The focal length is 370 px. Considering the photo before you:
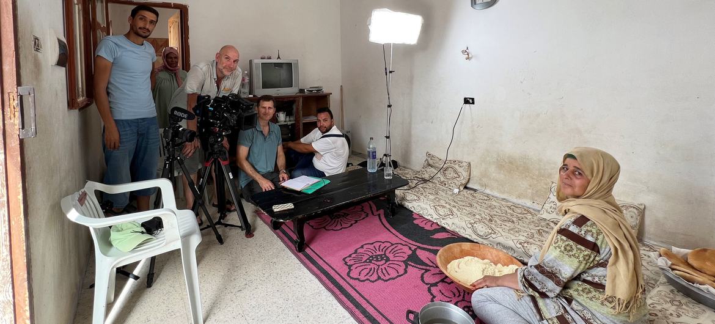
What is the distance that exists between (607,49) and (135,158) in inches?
133

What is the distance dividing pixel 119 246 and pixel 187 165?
4.98 feet

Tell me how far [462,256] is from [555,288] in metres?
0.89

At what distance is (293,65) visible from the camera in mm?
4562

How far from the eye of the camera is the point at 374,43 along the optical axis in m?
4.57

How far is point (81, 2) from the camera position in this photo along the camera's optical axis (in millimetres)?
2373

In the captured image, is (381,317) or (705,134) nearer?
(381,317)

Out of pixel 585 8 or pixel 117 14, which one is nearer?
pixel 585 8

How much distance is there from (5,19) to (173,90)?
2397 millimetres

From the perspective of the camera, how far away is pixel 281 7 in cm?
468

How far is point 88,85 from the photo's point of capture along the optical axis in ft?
7.86

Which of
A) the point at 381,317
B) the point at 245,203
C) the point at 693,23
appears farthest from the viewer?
the point at 245,203

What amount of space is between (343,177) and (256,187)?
2.32 feet

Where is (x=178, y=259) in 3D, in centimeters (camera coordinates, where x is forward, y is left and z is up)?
(239, 116, -63)

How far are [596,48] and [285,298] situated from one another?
267 cm

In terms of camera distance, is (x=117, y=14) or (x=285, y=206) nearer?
(x=285, y=206)

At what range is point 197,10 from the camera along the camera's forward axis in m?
4.10

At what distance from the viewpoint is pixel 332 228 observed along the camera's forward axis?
2852 millimetres

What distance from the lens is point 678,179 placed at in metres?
2.34

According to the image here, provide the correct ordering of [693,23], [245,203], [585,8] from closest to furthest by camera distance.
[693,23] < [585,8] < [245,203]

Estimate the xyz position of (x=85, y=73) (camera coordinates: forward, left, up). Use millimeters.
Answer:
(2328, 1710, 556)

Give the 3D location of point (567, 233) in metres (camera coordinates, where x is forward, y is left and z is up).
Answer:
(1.36, -0.77, -0.26)

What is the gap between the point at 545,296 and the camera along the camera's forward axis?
143 centimetres
